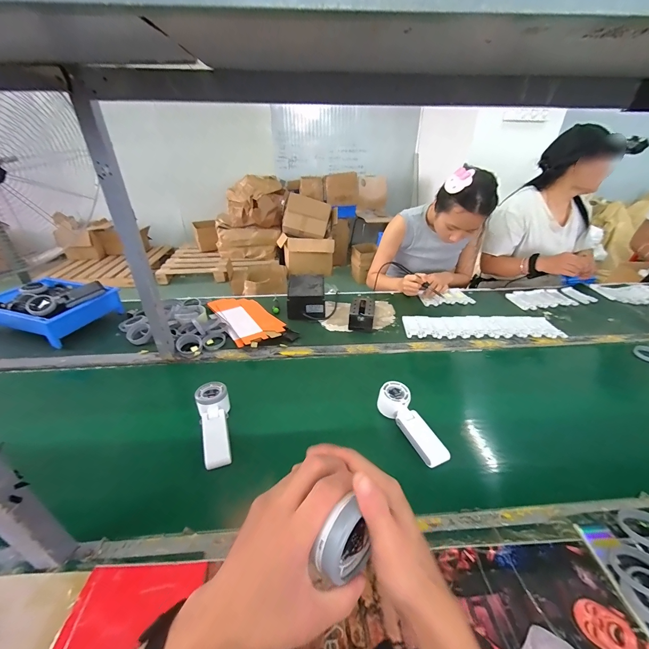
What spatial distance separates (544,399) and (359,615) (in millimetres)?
1791

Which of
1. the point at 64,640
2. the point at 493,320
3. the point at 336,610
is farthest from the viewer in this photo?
the point at 493,320

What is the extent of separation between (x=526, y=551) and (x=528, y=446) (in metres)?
1.62

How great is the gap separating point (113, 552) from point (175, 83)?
67.4 centimetres

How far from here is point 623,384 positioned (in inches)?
54.93

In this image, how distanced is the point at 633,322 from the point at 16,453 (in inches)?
62.07

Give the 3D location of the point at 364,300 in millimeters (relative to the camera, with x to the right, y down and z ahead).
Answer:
(114, -67, 862)

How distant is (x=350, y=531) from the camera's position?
0.663 feet

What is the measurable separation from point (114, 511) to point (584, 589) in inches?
31.81

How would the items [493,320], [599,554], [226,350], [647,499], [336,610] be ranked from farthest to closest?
[493,320] → [226,350] → [647,499] → [599,554] → [336,610]

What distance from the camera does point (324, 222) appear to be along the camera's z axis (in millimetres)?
2661

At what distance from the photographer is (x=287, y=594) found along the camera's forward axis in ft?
0.63

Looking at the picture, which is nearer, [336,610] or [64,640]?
[336,610]

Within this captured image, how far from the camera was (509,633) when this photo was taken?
1.095ft

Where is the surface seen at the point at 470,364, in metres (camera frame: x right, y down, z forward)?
(0.984, 0.267, 2.045)

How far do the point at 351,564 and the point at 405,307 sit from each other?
0.85 meters

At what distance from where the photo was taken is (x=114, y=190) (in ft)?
1.78

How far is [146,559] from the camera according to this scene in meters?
0.40

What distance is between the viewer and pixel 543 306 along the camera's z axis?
3.163ft

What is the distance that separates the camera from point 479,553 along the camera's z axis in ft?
1.30

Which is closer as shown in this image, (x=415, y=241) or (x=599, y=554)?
(x=599, y=554)

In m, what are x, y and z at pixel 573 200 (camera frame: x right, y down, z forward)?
(0.935, -0.468, 1.142)
